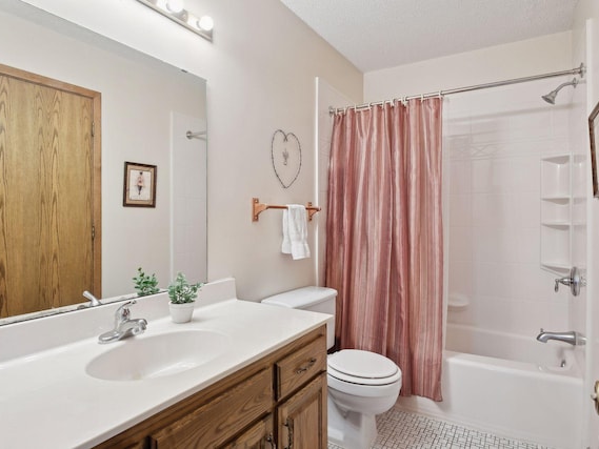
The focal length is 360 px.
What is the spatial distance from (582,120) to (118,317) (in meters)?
2.42

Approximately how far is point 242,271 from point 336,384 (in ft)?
2.46

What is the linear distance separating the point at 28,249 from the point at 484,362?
2.24 m

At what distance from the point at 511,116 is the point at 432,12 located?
1.01 meters

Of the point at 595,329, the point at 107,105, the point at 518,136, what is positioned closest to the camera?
the point at 107,105

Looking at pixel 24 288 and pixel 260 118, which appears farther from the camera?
pixel 260 118

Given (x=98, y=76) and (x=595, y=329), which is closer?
(x=98, y=76)

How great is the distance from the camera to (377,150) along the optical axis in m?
2.29

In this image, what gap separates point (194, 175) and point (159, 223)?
10.3 inches

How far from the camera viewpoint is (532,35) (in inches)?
93.7

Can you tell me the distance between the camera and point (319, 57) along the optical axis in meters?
2.43

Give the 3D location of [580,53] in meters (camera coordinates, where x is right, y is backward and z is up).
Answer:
(1.55, -1.93, 0.95)

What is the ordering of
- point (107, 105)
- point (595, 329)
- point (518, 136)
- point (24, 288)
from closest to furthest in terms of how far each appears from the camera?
point (24, 288) → point (107, 105) → point (595, 329) → point (518, 136)

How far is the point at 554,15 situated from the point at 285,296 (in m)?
2.34

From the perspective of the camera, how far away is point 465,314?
9.02ft

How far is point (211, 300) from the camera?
1603 mm

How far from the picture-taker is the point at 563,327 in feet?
7.89

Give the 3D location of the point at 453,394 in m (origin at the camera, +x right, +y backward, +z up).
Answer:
(0.92, -2.11, -1.02)

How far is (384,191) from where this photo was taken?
7.39 feet

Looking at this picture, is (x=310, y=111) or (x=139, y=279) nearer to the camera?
(x=139, y=279)

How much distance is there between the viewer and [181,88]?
1.51 metres

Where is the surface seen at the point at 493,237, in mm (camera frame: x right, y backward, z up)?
(1467, -2666, -96)

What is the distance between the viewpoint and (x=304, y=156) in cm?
231
